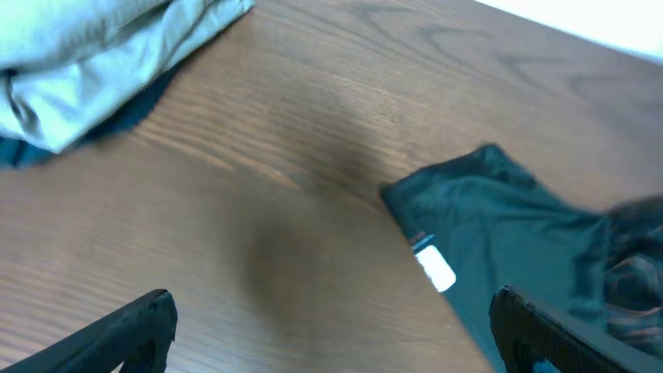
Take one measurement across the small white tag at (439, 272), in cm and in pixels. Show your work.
True span: about 3.7 cm
Edge pixels: (424, 249), (449, 286)
Apparent span = sqrt((449 - 424)^2 + (286 - 249)^2) = 45 px
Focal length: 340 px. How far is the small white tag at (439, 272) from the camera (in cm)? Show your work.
Distance = focal length * true span / apparent span = 340 * 3.7 / 45 = 28.0 cm
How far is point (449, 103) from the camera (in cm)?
37.7
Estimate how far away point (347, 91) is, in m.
0.36
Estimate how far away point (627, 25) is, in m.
0.45
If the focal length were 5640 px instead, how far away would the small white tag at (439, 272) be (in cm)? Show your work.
Distance = focal length * true span / apparent span = 5640 * 3.7 / 45 = 463.7 cm
